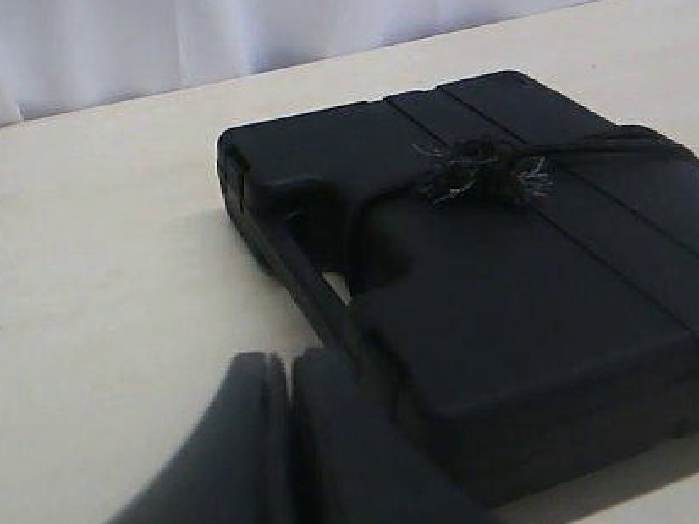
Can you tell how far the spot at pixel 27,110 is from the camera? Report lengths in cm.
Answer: 63
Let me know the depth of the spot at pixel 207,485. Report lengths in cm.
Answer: 8
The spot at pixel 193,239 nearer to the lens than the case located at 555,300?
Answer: no
